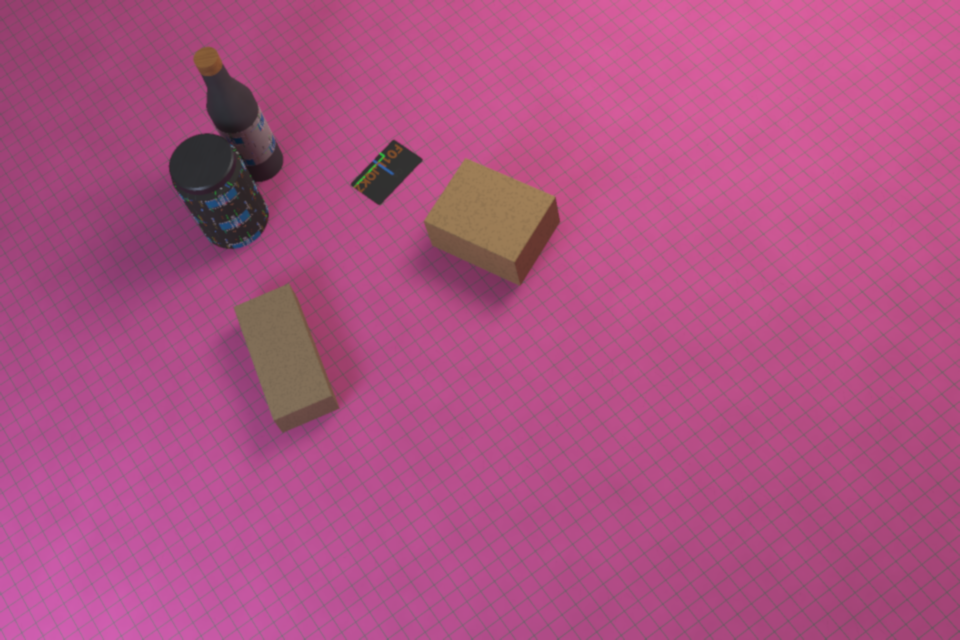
(1) Say the depth of the jar. No need to be exact. Reply in plain English.
Solution: Maybe 5 feet.
